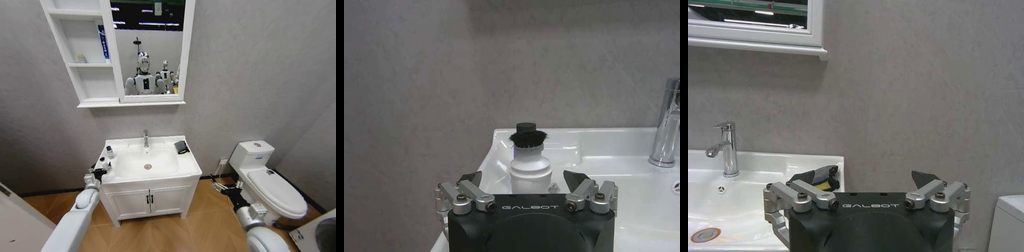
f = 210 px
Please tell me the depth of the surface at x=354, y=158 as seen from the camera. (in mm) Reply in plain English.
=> I'd estimate 605 mm.
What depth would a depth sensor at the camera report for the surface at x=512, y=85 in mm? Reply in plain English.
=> Depth: 520 mm.
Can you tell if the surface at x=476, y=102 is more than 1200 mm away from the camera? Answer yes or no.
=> No
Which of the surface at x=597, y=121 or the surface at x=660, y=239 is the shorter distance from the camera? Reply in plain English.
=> That's the surface at x=660, y=239.
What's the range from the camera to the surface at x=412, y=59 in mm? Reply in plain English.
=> Close to 522 mm.
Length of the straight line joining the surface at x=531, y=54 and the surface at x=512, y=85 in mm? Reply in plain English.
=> Somewhere around 88 mm.
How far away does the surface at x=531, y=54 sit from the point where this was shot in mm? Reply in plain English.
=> About 498 mm from the camera.
